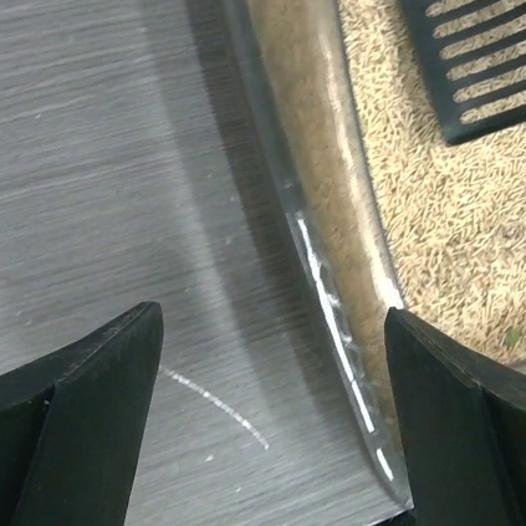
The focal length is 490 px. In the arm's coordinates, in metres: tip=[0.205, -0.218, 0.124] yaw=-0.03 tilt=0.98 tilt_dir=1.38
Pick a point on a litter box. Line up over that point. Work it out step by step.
Litter box: pixel (280, 9)
Where the gripper would land: (224, 307)
Offset right in the image ~ 0.006 m
Offset up in the image ~ 0.110 m
Image right, in the arm's axes = (cos(yaw), sin(yaw)) = (cos(-0.03), sin(-0.03)) = (1.000, -0.030)
Image up, in the arm's axes = (-sin(yaw), cos(yaw)) = (0.030, 1.000)
Move = offset right * image right + offset up * image up = 0.006 * (1.000, -0.030) + 0.110 * (0.030, 1.000) = (0.009, 0.110) m
Goal = tip + move = (0.205, -0.218) + (0.009, 0.110) = (0.214, -0.108) m
Length of the move = sqrt(0.009**2 + 0.110**2) = 0.110 m
Already lined up (within 0.02 m)? 0.110 >= 0.02, so no
